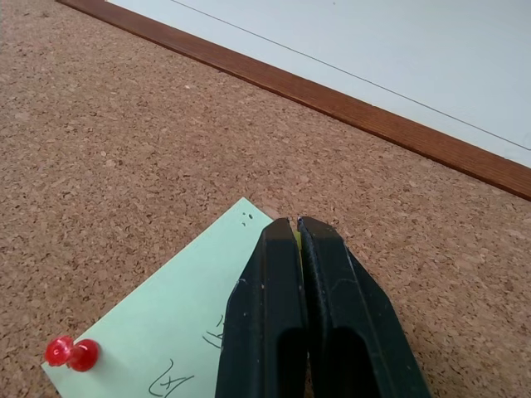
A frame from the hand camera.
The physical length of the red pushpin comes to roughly 13 millimetres.
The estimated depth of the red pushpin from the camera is 81 millimetres.
